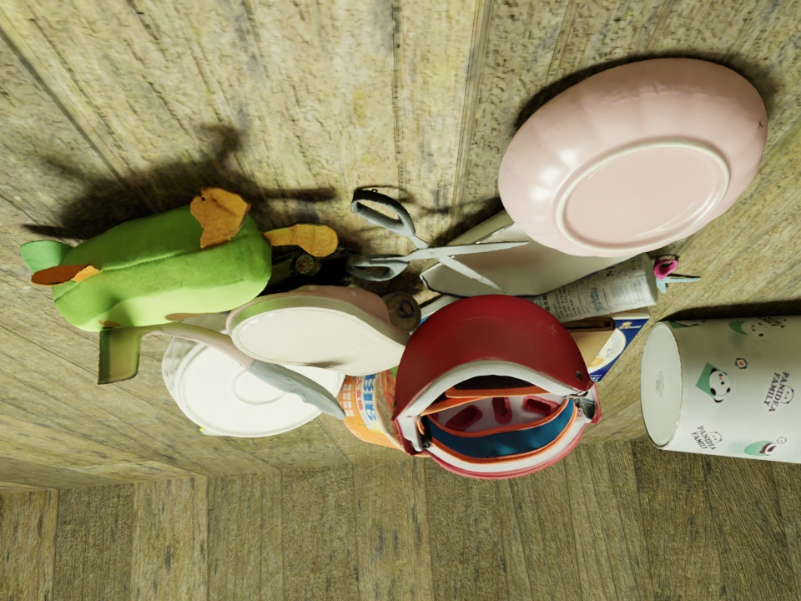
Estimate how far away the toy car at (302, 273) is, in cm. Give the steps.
Edges: (258, 297), (359, 253)
Physical size across the line of sight ~ 10.6 cm
Size in the image = sqrt((359 - 258)**2 + (297 - 253)**2) = 110 px
Focal length ~ 770 px
Distance = focal length * physical size / size in the image = 770 * 10.6 / 110 = 74.2 cm
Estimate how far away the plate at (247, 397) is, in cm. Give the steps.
Edges: (171, 338), (320, 413)
Physical size across the line of sight ~ 18.7 cm
Size in the image = sqrt((320 - 171)**2 + (413 - 338)**2) = 167 px
Distance = focal length * physical size / size in the image = 770 * 18.7 / 167 = 86.2 cm
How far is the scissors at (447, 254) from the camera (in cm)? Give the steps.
Edges: (356, 190), (521, 246)
Physical size across the line of sight ~ 15.0 cm
Size in the image = sqrt((521 - 356)**2 + (246 - 190)**2) = 174 px
Distance = focal length * physical size / size in the image = 770 * 15.0 / 174 = 66.4 cm
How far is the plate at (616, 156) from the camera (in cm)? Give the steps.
Edges: (504, 209), (763, 104)
Physical size across the line of sight ~ 19.8 cm
Size in the image = sqrt((763 - 504)**2 + (209 - 104)**2) = 279 px
Distance = focal length * physical size / size in the image = 770 * 19.8 / 279 = 54.6 cm
